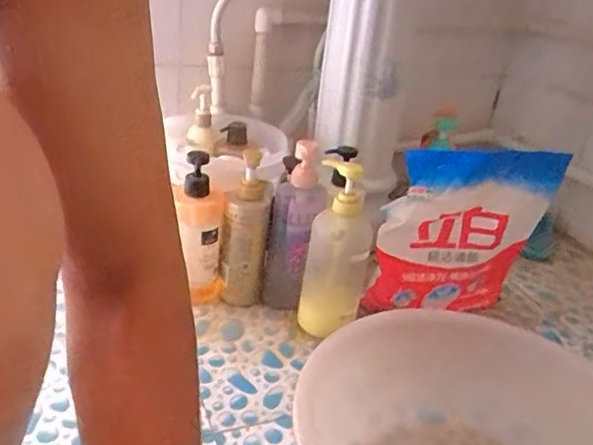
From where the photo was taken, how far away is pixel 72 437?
61.5cm

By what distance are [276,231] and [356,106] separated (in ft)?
0.89

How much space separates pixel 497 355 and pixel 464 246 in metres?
0.20

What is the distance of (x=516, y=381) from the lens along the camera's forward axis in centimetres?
65.4

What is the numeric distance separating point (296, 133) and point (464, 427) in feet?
2.07

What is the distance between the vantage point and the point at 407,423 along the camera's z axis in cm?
69.7

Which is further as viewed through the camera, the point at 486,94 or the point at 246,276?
the point at 486,94

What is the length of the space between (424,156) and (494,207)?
13.6 cm

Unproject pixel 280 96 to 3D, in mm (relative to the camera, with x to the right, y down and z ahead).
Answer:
(-32, -246, 1080)

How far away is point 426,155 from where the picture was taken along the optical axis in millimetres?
759

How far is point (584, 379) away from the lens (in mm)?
602

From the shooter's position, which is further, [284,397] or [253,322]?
[253,322]

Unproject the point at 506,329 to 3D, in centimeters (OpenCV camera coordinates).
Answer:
(24.8, 12.7, 66.1)

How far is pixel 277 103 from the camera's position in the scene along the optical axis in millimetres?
1084

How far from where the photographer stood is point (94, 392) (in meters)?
0.29

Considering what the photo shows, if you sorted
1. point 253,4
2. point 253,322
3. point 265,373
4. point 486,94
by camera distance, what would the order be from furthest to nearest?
point 486,94
point 253,4
point 253,322
point 265,373

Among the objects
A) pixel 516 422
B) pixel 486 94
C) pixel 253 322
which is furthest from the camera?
pixel 486 94

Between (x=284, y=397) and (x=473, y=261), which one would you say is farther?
(x=473, y=261)

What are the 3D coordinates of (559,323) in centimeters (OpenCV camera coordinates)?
(43.8, 16.7, 92.9)

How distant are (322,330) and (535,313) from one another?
0.39 metres

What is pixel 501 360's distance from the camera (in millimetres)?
664

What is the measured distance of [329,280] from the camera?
81.6cm

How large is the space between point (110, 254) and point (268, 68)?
0.84m
